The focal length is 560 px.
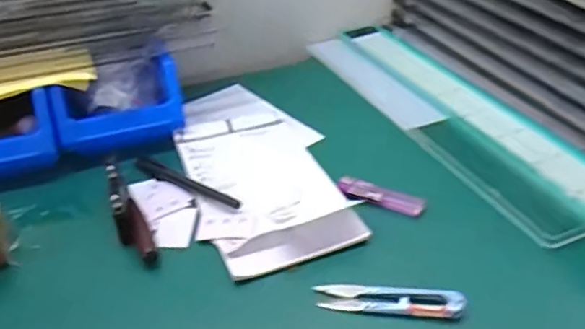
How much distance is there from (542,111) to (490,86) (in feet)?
0.239

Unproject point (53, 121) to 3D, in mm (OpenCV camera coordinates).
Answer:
(-225, -40, 526)

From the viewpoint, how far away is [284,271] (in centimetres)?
43.2

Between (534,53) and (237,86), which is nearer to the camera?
(534,53)

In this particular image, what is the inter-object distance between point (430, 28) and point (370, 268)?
38.9 cm

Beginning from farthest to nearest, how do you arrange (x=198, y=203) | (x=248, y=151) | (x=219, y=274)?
(x=248, y=151) → (x=198, y=203) → (x=219, y=274)

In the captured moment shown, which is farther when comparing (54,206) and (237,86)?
(237,86)

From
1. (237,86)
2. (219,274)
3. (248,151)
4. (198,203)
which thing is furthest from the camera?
(237,86)

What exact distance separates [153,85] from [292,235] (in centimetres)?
29.6

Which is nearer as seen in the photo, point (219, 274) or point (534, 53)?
point (219, 274)

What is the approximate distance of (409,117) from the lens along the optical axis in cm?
59.0

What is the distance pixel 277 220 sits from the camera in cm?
46.7

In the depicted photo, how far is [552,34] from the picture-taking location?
52.6 cm

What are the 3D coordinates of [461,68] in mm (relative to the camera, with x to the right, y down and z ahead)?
(197, -112, 653)

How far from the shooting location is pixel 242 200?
0.484 metres

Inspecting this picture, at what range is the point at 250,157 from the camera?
0.538 metres

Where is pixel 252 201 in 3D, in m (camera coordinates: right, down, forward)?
(-0.035, 0.032, 0.482)

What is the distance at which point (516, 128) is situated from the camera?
1.842 ft

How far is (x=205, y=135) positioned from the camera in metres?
0.571

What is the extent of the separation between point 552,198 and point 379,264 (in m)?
0.157

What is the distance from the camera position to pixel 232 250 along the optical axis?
0.434 metres

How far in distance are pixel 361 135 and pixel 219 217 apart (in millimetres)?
182

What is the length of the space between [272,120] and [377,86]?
5.55 inches
